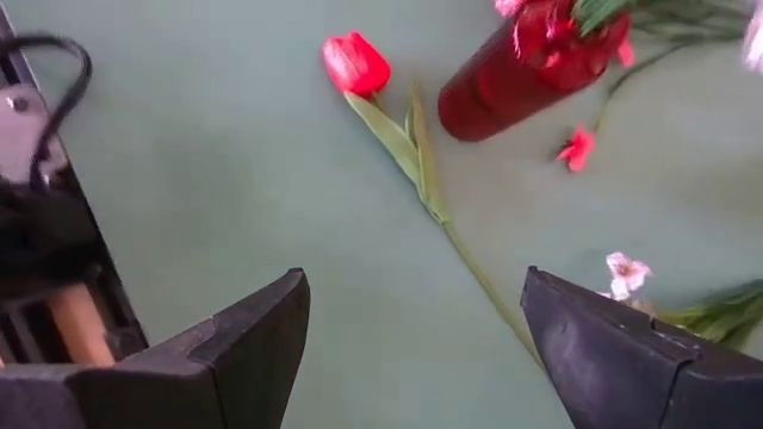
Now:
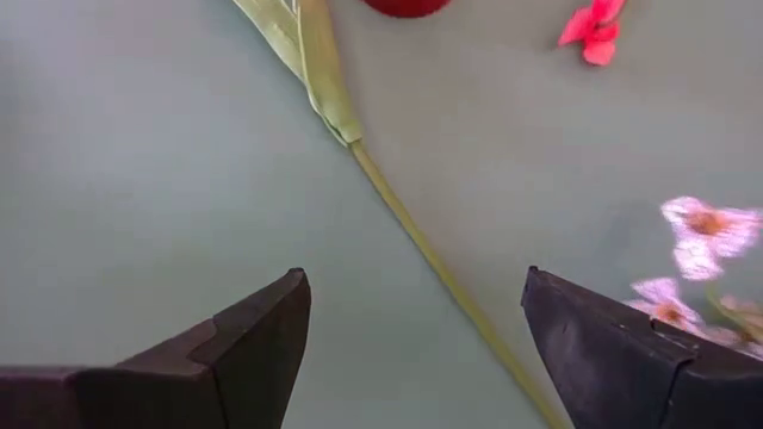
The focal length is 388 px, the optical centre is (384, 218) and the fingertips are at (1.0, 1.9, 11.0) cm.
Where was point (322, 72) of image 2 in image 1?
[430, 182]
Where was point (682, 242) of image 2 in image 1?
[614, 280]
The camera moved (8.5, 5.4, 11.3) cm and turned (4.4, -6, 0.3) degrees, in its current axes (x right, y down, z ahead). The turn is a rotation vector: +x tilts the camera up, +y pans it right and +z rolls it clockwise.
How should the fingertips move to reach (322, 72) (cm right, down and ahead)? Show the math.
In image 1: (430, 182)
Lens distortion: small
Corrected for the turn = (430, 182) rotated by (-4.4, 6, -0.3) degrees = (471, 211)
Shift in x = 471 - 322 = 149 px
Pixels from centre = 471 - 384 = 87 px
Depth = (focal length × move right - pixels from centre × move ahead) / shift = (388 × 8.5 - 87 × 11.3) / 149 = (3298 - 983.1) / 149 = 2314.9 / 149 = 15.5 cm
Right of the camera = (x - centre x) × depth / focal length = (322 - 384) × 15.5 / 388 = -2.5 cm
Down from the camera = (y - centre y) × depth / focal length = (72 - 218) × 15.5 / 388 = -5.8 cm
From the fingertips = (right, down, depth) - fingertips = (-2.5, -5.8, 15.5) - (1.0, 1.9, 11.0) = (-3.5, -7.7, 4.5) cm
Between the fingers? no
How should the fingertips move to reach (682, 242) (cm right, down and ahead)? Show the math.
In image 1: (614, 280)
Lens distortion: small
Corrected for the turn = (614, 280) rotated by (-4.4, 6, -0.3) degrees = (678, 315)
Shift in y = 315 - 242 = 73 px
Pixels from centre = 315 - 218 = 97 px
Depth = (focal length × move down - pixels from centre × move ahead) / shift = (388 × 5.4 - 97 × 11.3) / 73 = (2095.2 - 1096.1) / 73 = 999.1 / 73 = 13.7 cm
Right of the camera ≈ 10.7 cm
Down from the camera ≈ 0.9 cm
From the fingertips = (right, down, depth) - fingertips = (10.7, 0.9, 13.7) - (1.0, 1.9, 11.0) = (9.7, -1.0, 2.7) cm
Between the fingers? no
